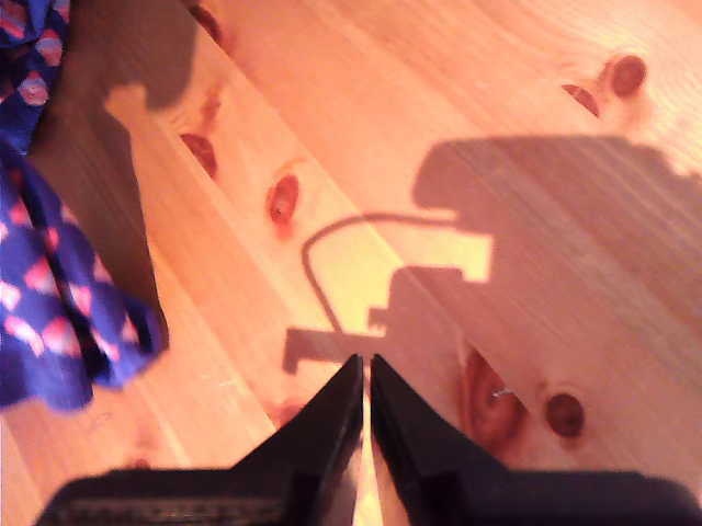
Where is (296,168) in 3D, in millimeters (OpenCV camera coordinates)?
(-29, -45, 237)

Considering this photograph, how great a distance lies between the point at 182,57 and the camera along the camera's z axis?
0.883ft

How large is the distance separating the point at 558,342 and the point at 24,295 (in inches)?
8.59

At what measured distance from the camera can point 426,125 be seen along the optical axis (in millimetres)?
217

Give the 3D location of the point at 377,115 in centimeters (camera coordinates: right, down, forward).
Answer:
(0.9, -6.7, 22.6)

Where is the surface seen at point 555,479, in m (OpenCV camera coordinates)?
(0.022, 0.024, 0.056)

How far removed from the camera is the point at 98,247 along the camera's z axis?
27.6 centimetres

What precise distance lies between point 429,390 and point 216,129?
166 mm

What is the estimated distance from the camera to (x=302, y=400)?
224 mm

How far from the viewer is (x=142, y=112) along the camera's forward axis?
275 millimetres

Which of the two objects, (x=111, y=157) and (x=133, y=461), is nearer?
(x=133, y=461)

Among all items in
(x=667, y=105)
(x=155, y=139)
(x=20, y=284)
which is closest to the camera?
(x=667, y=105)

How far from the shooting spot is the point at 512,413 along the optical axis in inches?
7.60

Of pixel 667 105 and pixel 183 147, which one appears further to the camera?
pixel 183 147

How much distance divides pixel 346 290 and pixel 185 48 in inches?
6.36

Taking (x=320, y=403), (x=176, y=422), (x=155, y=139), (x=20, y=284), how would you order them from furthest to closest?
(x=155, y=139) > (x=176, y=422) > (x=20, y=284) > (x=320, y=403)

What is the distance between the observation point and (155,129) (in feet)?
0.889

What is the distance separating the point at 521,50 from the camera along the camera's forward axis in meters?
0.206

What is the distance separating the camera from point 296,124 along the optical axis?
0.240m

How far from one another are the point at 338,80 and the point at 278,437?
0.187m

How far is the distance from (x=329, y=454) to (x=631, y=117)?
17.4cm

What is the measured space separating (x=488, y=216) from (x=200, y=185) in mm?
145

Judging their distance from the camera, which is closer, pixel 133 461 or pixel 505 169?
pixel 505 169
